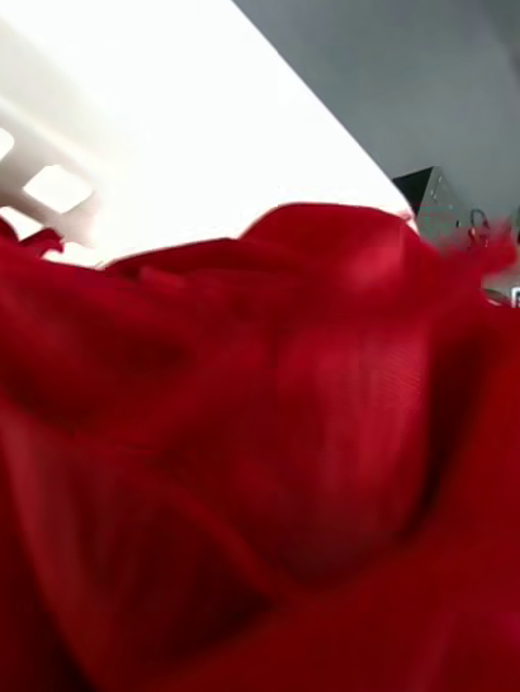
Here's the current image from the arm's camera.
Prompt: does the camera sit more than 20 cm from the spot at pixel (x=332, y=178)
Return a boolean.
Response: True

Prompt: does the camera sit more than 60 cm from the spot at pixel (x=185, y=142)
Return a boolean.
Response: False

Prompt: does the camera sit more than 50 cm from the spot at pixel (x=34, y=77)
Return a boolean.
Response: False

Prompt: does the camera sit more than 300 cm from the spot at pixel (x=327, y=80)
Return a boolean.
Response: False

Prompt: does the camera sit more than 110 cm from the spot at pixel (x=457, y=29)
Return a boolean.
Response: True

